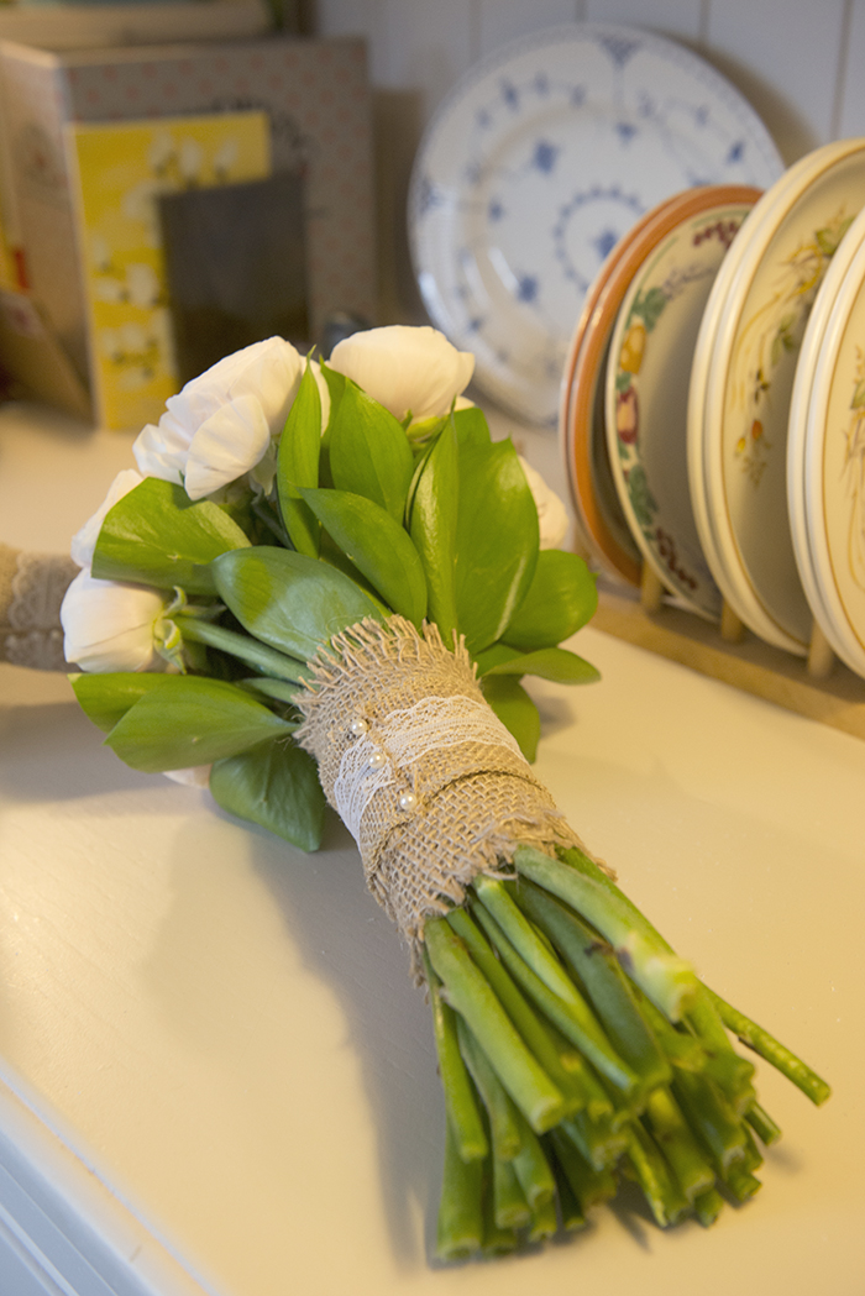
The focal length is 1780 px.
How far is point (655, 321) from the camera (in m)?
0.720
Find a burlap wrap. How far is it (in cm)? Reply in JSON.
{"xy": [436, 772], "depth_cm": 54.5}
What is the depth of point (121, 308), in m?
0.976
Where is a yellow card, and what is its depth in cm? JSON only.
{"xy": [136, 241], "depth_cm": 96.3}
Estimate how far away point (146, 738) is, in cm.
59.6
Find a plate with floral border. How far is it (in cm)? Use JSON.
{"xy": [666, 384], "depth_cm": 73.4}
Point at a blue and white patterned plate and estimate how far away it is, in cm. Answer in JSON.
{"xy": [560, 187], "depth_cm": 92.9}
